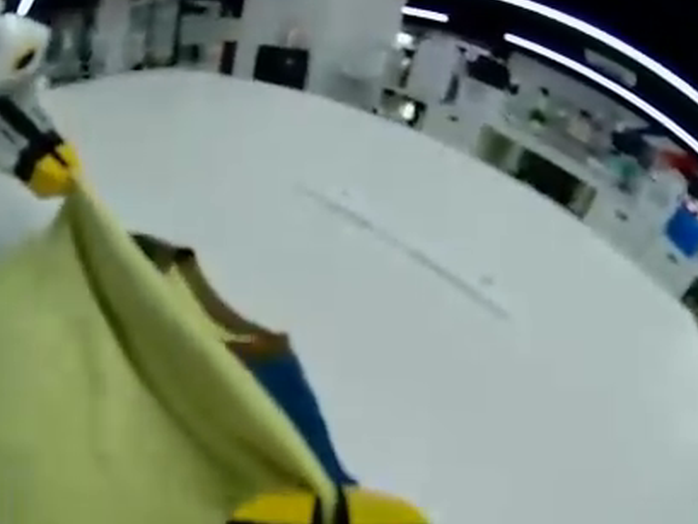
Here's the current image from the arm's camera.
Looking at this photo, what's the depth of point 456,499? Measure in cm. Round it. about 16 centimetres
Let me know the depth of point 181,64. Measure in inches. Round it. about 185 inches
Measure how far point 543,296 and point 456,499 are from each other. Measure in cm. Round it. about 29 centimetres
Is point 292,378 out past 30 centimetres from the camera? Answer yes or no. no
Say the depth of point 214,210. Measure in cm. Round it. about 36 centimetres
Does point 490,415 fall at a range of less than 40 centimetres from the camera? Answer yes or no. yes
